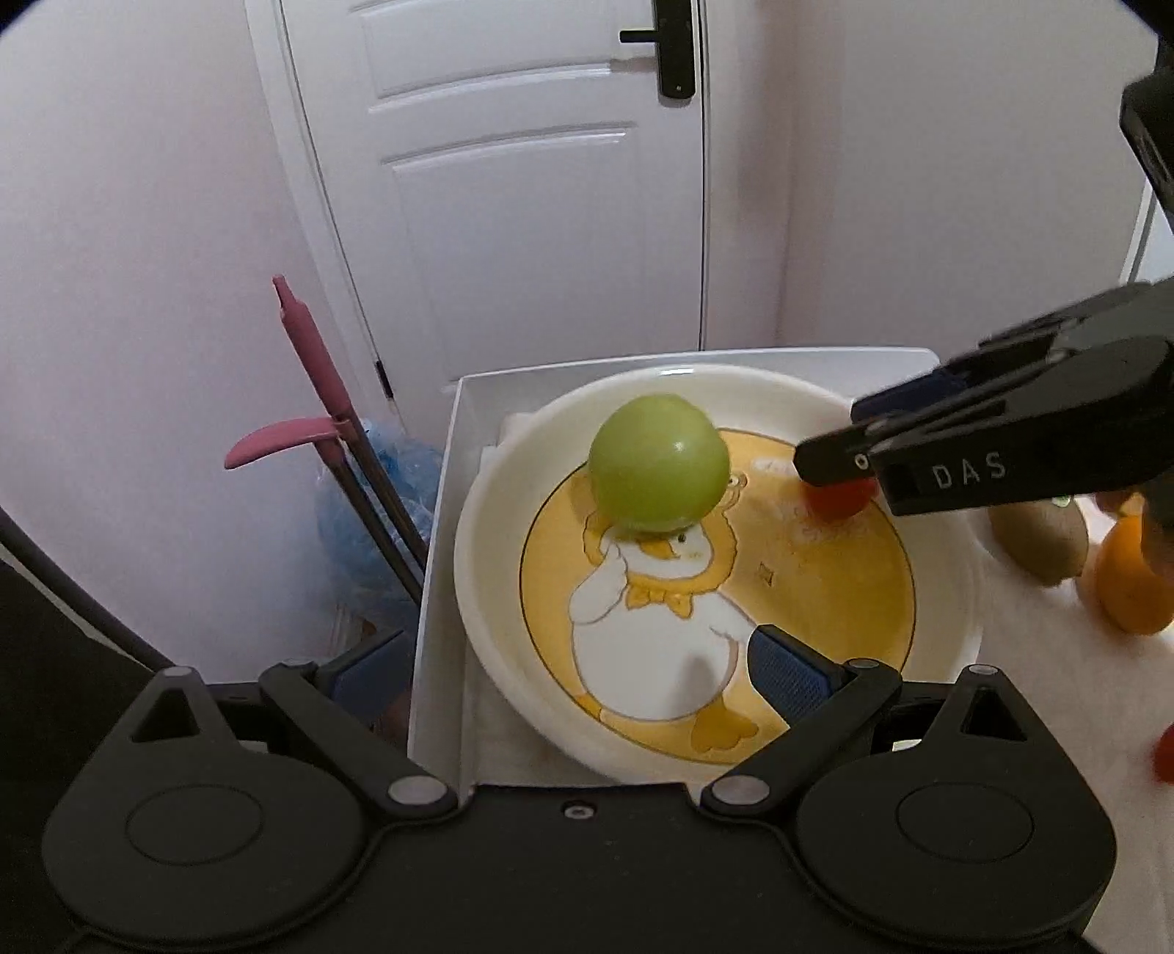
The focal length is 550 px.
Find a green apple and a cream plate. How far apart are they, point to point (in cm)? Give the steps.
Green apple: at (658, 463), depth ≈ 19.4 cm
Cream plate: at (484, 585), depth ≈ 18.8 cm
Offset across the image ≈ 7.5 cm
Depth offset = 19.4 - 18.8 = 0.6 cm
Distance = √(offset across the image² + depth offset²) = √(7.5² + 0.6²) = 7.5 cm
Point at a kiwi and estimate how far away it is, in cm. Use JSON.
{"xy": [1038, 539], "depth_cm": 18.4}
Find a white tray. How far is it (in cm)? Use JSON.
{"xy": [440, 585], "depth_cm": 18.2}
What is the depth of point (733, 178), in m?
0.931
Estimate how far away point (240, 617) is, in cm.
68.8
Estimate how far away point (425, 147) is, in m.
0.853
